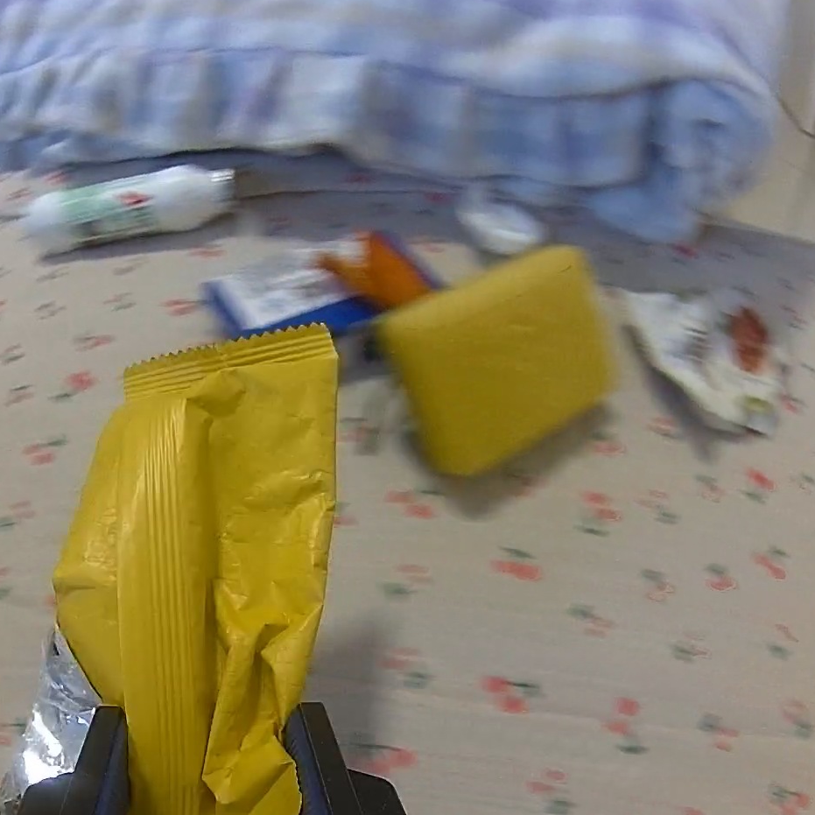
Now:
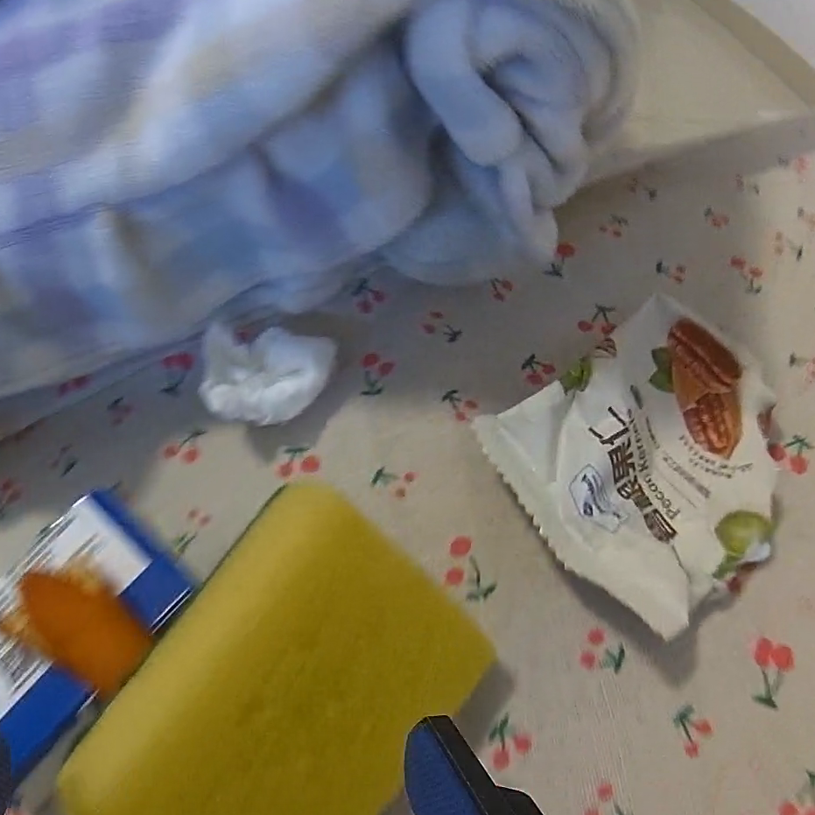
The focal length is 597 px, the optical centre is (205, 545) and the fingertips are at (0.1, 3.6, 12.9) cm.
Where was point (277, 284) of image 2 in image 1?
[529, 180]
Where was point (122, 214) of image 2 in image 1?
[476, 92]
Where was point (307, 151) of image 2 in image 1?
[591, 117]
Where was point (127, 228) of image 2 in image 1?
[474, 101]
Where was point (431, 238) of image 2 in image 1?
[623, 197]
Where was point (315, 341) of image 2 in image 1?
[537, 222]
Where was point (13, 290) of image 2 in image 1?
[385, 97]
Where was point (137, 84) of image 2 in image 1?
[514, 34]
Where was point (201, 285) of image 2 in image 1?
[488, 157]
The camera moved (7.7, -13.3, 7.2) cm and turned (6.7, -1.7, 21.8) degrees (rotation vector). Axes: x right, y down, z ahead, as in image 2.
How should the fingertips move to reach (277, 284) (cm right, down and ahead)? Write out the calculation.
In image 1: (529, 180)
Lens distortion: too large to triangulate
Depth ~ 19.7 cm
Right of the camera ~ 2.6 cm
Down from the camera ~ -9.3 cm
From the fingertips = (right, down, depth) - fingertips = (2.6, -9.3, 19.7) - (0.1, 3.6, 12.9) = (2.5, -12.9, 6.8) cm
Between the fingers? no
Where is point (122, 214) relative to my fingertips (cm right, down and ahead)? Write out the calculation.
In image 1: (476, 92)
Lens distortion: too large to triangulate
Depth ~ 16.9 cm
Right of the camera ~ -2.7 cm
Down from the camera ~ -10.6 cm
From the fingertips = (right, down, depth) - fingertips = (-2.7, -10.6, 16.9) - (0.1, 3.6, 12.9) = (-2.8, -14.2, 4.0) cm
Between the fingers? no
